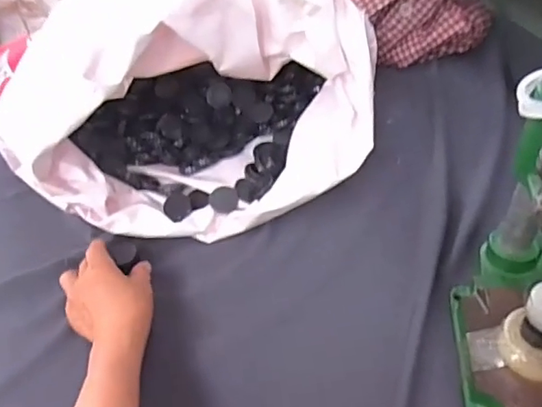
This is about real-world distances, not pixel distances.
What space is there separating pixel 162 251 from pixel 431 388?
0.31 m

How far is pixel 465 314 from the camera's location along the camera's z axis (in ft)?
1.61

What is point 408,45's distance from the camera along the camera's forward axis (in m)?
0.82

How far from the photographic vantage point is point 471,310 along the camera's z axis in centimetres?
49.0

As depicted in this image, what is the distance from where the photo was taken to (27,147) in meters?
0.55

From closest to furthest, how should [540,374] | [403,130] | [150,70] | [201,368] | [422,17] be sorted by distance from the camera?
[540,374]
[201,368]
[150,70]
[403,130]
[422,17]

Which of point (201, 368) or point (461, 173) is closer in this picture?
point (201, 368)

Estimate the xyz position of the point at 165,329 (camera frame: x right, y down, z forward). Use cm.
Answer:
(-10.7, 12.7, 52.6)

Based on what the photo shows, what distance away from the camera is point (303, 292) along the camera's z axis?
0.56 meters

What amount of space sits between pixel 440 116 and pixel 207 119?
31.6cm

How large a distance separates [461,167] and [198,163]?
323 millimetres

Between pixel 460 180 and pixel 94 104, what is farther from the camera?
pixel 460 180

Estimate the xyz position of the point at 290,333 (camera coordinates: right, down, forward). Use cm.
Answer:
(1.9, 13.1, 52.4)

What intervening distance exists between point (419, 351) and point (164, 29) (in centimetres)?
39.9

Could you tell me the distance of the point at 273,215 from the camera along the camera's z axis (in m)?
0.60

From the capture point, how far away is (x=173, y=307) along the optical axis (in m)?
0.54

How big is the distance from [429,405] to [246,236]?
10.64 inches

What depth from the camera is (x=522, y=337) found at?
43.2 cm

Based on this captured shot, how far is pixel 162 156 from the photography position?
0.69 meters

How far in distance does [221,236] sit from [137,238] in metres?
0.10

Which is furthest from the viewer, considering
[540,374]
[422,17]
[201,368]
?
[422,17]

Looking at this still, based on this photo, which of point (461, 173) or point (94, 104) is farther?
point (461, 173)

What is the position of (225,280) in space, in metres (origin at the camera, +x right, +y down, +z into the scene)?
(-0.051, 0.084, 0.571)
